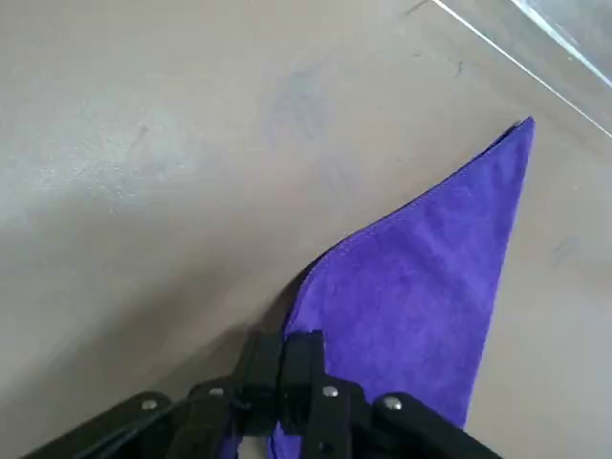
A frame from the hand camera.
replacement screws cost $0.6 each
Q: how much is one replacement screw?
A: $0.6
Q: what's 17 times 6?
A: 17 times 6 is 102.
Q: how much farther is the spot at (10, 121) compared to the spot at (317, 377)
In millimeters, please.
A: 43
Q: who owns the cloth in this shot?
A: can't tell from the photo
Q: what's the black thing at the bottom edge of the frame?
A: the robot's gripper
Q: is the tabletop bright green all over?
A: No, the surface is a beige-grey color.
